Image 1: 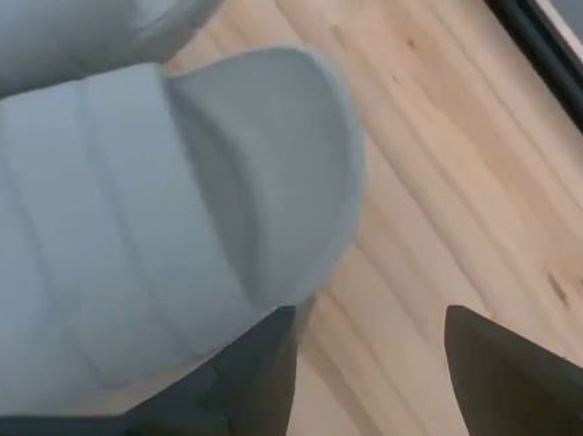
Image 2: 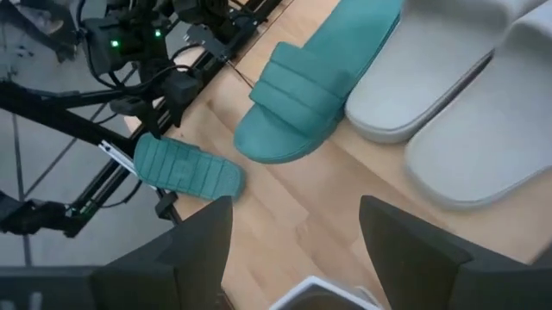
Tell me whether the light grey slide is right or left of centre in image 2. Right
